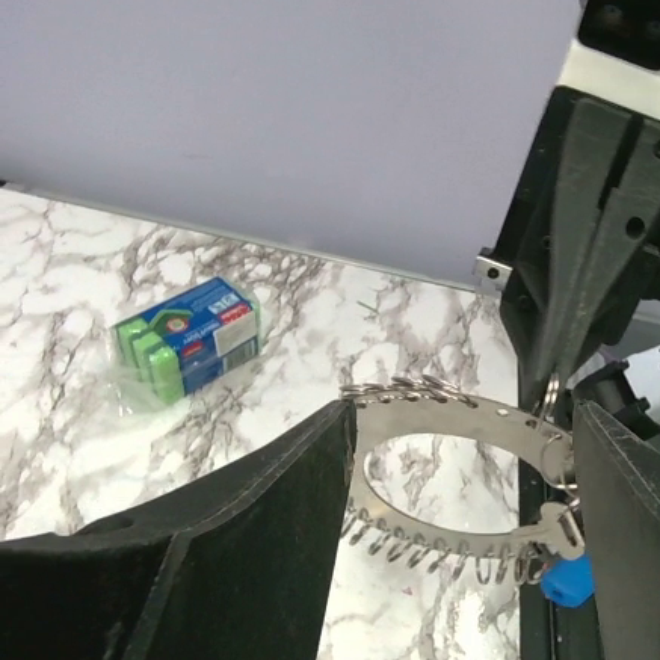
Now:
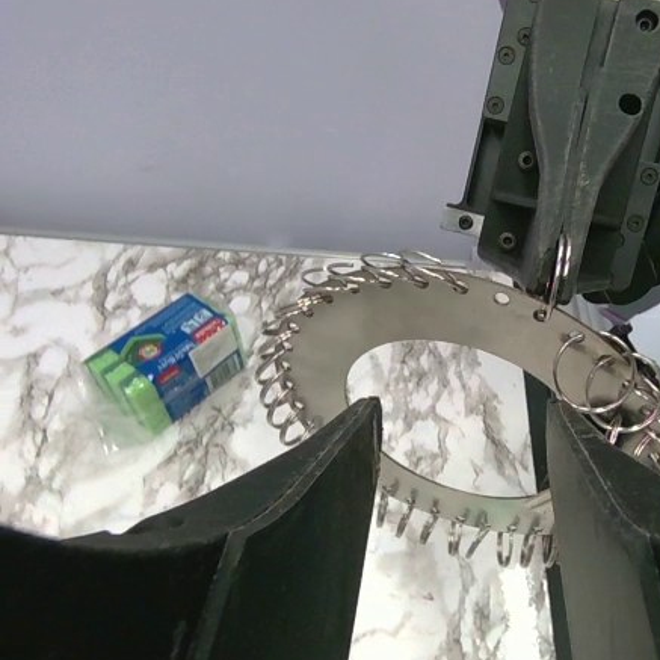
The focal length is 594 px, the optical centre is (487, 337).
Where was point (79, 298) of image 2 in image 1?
[109, 267]
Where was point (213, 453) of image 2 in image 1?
[220, 430]
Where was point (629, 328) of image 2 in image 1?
[626, 365]
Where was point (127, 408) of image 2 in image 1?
[146, 375]
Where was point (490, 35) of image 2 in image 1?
[531, 84]
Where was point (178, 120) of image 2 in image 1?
[232, 116]
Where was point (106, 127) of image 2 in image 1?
[162, 113]
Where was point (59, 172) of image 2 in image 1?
[108, 148]
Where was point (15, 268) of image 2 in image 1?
[52, 230]
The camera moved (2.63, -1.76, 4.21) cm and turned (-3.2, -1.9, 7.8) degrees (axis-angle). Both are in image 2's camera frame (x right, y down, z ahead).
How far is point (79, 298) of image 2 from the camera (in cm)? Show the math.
Same point in image 1: (109, 267)
Lens distortion: small
Without the rotation = (109, 267) rotated by (3.2, 1.9, -7.8) degrees = (126, 285)
Parallax in x = 126 - 79 = 47 px
Pixels from centre = 126 - 487 = -361 px
Depth = (focal length · move right - pixels from centre · move ahead) / parallax = (594 · 2.63 - (-361) · 4.21) / 47 = (1562.22 - (-1519.81)) / 47 = 3082.03 / 47 = 65.6 cm
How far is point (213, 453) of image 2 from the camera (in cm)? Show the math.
Same point in image 1: (220, 430)
Lens distortion: small
Without the rotation = (220, 430) rotated by (3.2, 1.9, -7.8) degrees = (258, 428)
Parallax in x = 258 - 213 = 45 px
Pixels from centre = 258 - 487 = -229 px
Depth = (focal length · move right - pixels from centre · move ahead) / parallax = (594 · 2.63 - (-229) · 4.21) / 45 = (1562.22 - (-964.09)) / 45 = 2526.31 / 45 = 56.1 cm
